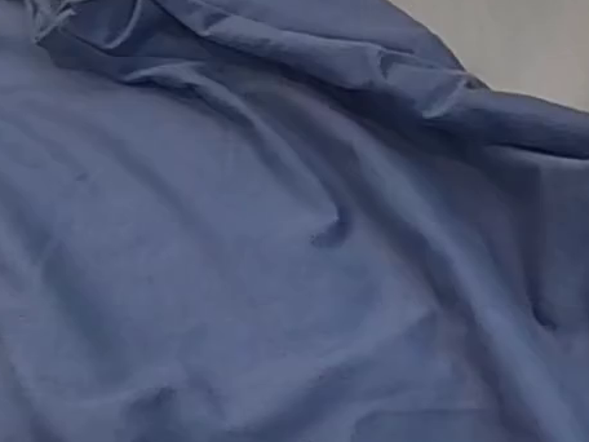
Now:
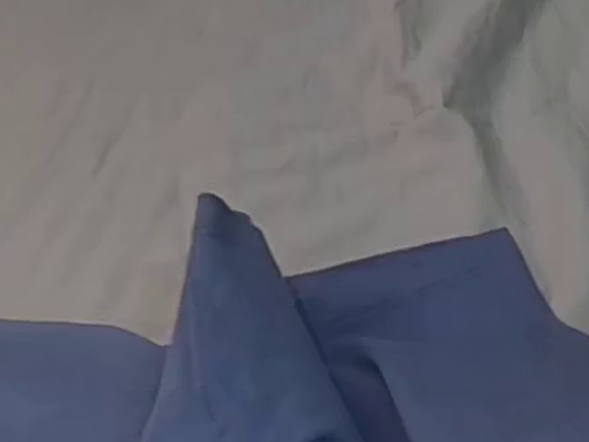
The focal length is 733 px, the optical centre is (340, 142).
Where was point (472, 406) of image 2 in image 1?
out of view
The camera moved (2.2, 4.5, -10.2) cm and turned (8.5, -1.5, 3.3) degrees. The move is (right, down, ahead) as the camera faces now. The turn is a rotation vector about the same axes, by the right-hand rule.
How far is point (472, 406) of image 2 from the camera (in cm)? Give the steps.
Same point in image 1: out of view, so can't triangulate
Depth by eye ≈ 20.7 cm
